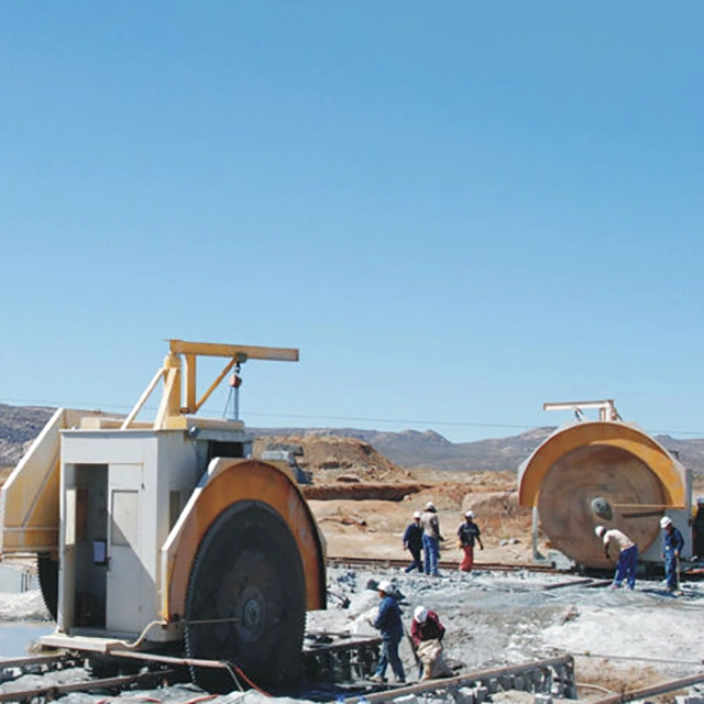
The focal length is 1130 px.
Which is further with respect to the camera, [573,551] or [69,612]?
[573,551]

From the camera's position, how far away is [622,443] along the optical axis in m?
20.7

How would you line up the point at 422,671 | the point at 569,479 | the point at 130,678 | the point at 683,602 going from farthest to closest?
the point at 569,479 > the point at 683,602 > the point at 422,671 > the point at 130,678

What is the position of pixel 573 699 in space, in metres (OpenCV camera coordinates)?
(2.35, 3.68, 11.98)

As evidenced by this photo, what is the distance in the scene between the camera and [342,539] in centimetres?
3212

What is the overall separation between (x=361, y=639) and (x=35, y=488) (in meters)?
4.27

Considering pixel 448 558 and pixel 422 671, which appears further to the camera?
pixel 448 558

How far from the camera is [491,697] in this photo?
11.0m

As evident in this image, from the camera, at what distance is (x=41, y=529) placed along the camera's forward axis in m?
11.0

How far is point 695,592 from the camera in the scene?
18891mm

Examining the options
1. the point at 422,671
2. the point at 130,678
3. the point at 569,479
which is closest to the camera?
the point at 130,678

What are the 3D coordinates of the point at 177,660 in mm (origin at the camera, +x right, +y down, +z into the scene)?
(-1534, 2716, 9953)

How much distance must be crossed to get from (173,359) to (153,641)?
9.42 ft

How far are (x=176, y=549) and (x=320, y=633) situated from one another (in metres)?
3.98

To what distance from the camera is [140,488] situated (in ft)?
34.0

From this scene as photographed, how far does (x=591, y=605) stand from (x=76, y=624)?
869cm

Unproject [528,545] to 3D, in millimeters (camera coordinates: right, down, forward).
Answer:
(4732, 5175, 30312)

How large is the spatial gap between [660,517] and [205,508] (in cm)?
1234

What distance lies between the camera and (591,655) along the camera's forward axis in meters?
14.6

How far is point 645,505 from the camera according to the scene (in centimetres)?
2044

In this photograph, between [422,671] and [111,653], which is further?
[422,671]

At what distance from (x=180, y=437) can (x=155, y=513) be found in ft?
2.45

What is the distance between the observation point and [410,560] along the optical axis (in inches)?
1032
